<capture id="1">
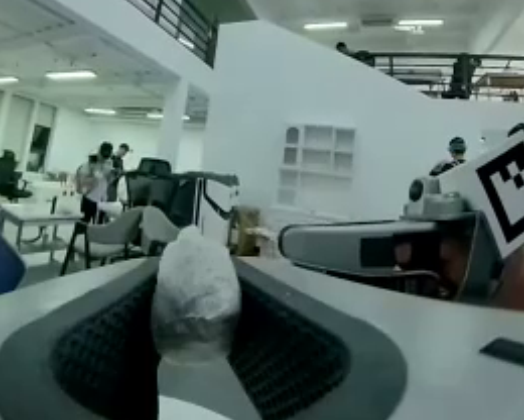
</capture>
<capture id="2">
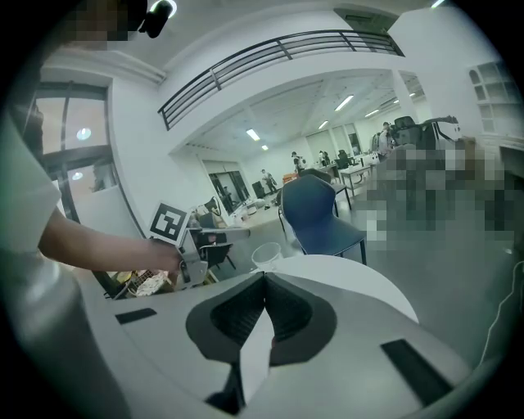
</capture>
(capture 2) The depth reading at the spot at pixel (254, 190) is 6.9 metres.
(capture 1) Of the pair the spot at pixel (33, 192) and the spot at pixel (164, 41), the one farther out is the spot at pixel (33, 192).
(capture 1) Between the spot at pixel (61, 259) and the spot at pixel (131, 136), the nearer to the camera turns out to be the spot at pixel (61, 259).
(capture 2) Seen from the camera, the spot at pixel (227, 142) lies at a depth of 4.3 metres.
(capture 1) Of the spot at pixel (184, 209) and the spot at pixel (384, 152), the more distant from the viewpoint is the spot at pixel (384, 152).
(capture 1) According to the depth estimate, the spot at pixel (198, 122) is 7.7 metres from the camera.
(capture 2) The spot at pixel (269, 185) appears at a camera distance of 6.7 metres.
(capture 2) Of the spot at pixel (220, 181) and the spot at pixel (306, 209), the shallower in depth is the spot at pixel (306, 209).
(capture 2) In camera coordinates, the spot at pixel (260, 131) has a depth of 4.4 metres.
